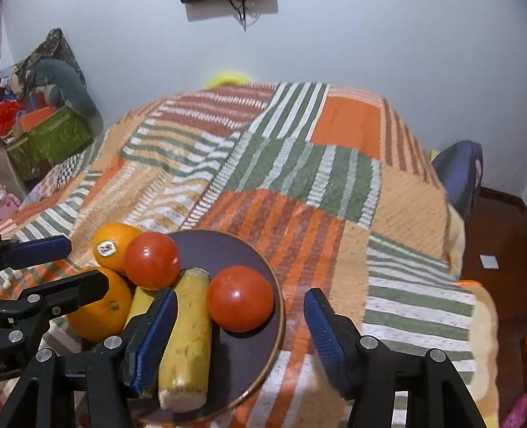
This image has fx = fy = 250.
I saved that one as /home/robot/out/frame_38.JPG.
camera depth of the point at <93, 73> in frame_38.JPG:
1.051 m
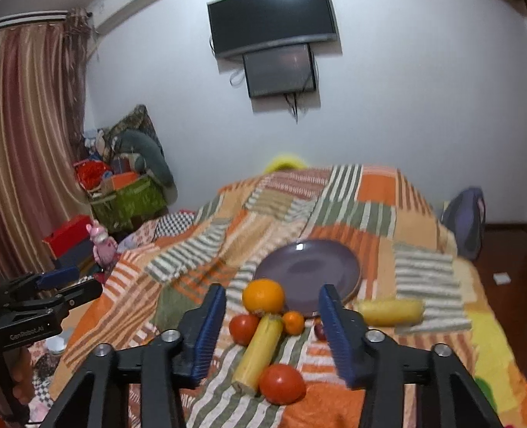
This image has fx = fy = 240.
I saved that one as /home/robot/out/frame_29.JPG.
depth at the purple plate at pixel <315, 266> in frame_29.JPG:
0.427 m
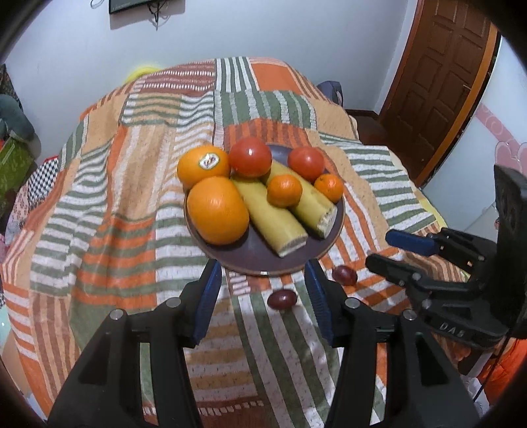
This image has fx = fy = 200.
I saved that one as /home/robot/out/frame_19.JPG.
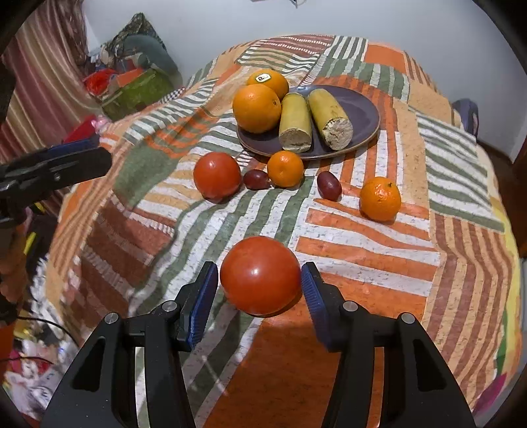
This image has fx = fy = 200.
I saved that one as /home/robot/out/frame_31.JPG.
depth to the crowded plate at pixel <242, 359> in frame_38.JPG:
0.159 m
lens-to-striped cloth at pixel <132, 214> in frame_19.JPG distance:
0.224 m
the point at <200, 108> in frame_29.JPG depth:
1.458 m
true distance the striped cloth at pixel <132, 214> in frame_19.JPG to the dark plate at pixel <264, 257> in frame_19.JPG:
0.178 m
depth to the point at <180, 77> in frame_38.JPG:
1.090 m
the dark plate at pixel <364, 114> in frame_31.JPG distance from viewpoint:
0.210 m
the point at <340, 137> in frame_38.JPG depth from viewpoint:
0.373 m
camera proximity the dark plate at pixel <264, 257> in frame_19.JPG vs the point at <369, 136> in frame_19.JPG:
the dark plate at pixel <264, 257> in frame_19.JPG
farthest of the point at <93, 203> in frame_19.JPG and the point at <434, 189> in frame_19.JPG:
the point at <434, 189> in frame_19.JPG
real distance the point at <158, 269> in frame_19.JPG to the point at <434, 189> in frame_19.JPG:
1.438 m
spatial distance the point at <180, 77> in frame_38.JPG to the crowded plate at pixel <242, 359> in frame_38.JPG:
1.291 m
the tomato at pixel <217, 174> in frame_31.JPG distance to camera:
0.177 m
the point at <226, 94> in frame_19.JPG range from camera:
0.386 m
